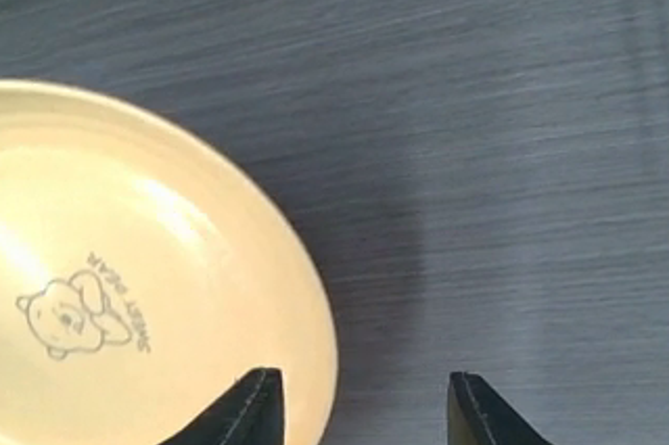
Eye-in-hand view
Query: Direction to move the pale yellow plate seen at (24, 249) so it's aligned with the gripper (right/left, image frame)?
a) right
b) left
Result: a
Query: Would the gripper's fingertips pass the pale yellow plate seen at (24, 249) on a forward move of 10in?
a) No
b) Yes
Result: b
